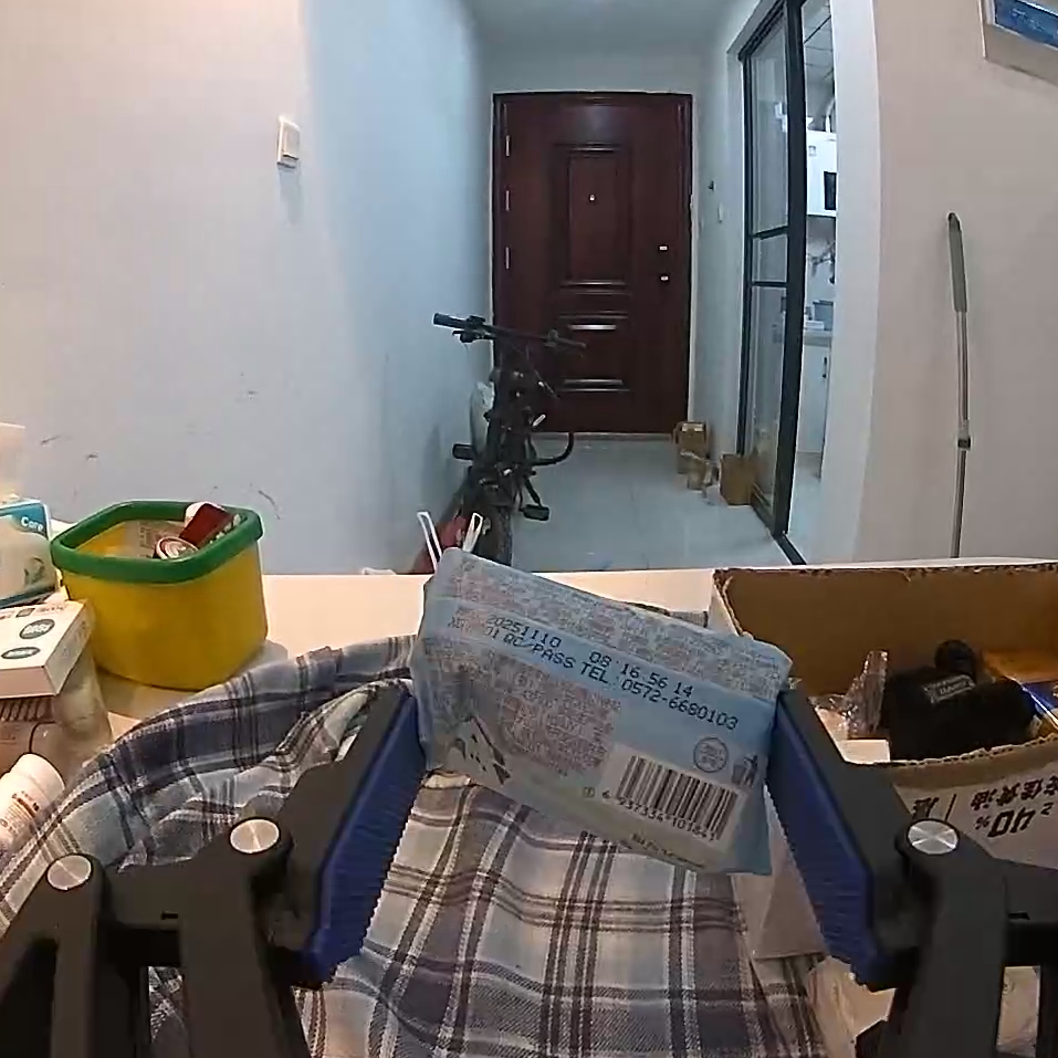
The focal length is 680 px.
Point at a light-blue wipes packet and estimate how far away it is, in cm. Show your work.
Location: (621, 719)
Opposite edges: (569, 822), (634, 607)
Apparent size = √((634 − 569)² + (822 − 607)²) = 225 px
True size ≈ 3.9 cm
Distance = focal length × true size / apparent size = 680 × 3.9 / 225 = 11.8 cm
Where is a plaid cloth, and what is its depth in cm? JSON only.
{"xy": [553, 1024], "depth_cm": 17.9}
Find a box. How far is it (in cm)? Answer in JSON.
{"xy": [1057, 799], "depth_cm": 18.1}
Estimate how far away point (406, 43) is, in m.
1.72
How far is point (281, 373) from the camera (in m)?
1.18
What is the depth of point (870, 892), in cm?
6.5
